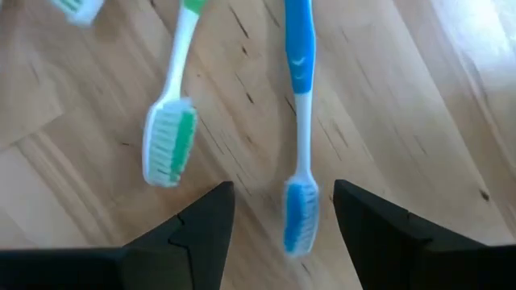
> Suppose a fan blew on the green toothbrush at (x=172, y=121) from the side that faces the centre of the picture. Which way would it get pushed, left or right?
Left
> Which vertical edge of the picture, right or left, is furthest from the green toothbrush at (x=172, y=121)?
Right
